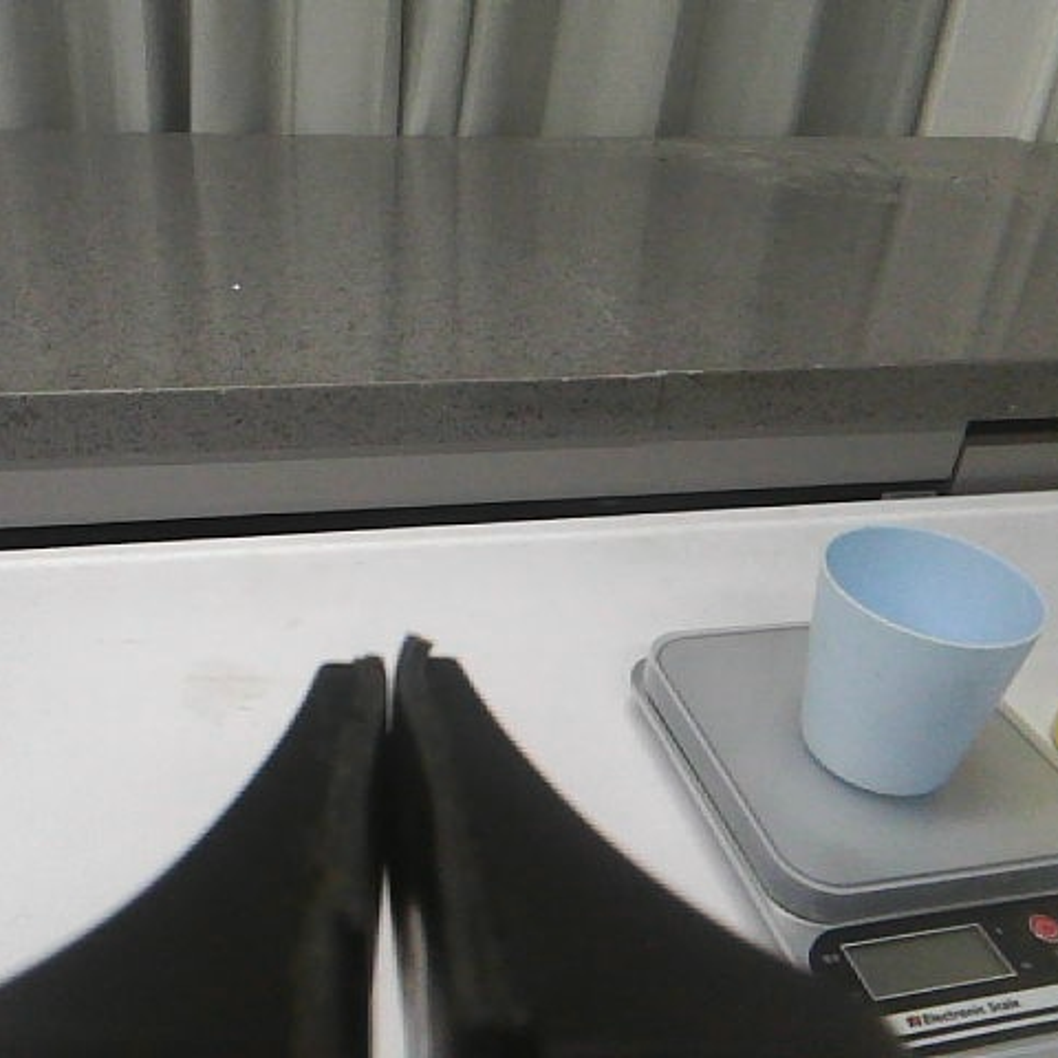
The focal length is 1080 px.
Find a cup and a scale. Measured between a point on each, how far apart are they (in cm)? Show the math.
Cup: at (911, 666), depth ≈ 38.0 cm
Scale: at (942, 904), depth ≈ 38.9 cm
Difference across the image ≈ 8.8 cm
Depth difference = 38.9 - 38.0 = 0.9 cm
Straight-line distance = √(difference across the image² + depth difference²) = √(8.8² + 0.9²) = 8.8 cm
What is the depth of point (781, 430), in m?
0.655
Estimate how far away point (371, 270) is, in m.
0.752
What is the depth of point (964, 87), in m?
1.218
